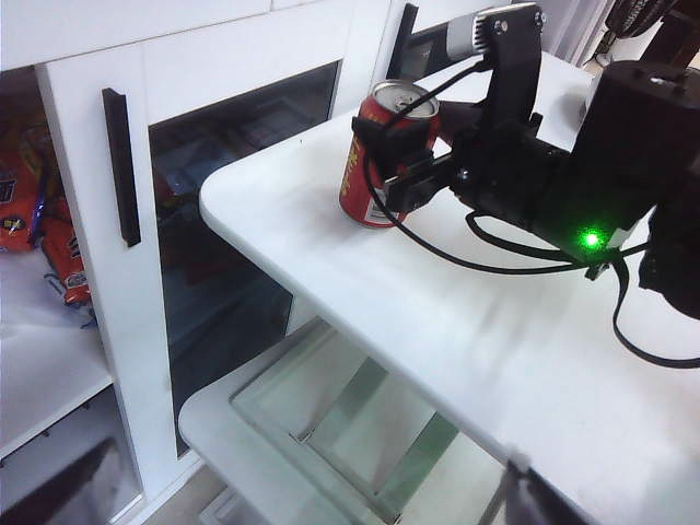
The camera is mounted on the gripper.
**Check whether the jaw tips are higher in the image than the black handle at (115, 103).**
no

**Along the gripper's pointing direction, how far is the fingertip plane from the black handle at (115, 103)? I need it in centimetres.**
29.9

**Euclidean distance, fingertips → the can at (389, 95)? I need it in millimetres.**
330

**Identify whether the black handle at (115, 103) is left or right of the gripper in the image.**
left

